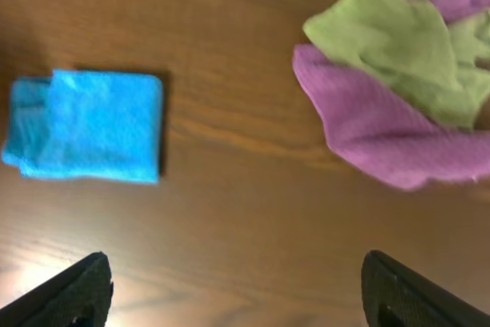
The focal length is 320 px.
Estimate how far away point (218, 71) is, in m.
0.401
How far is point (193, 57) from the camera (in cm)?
39.9
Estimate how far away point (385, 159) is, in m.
0.366
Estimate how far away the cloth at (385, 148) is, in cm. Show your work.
Real size ≈ 9.0 cm
Opposite edges: (373, 176), (406, 104)
Size in the image = √((406 - 373)² + (176 - 104)²) = 79 px
Distance = focal length · real size / size in the image = 320 · 9.0 / 79 = 36.5 cm
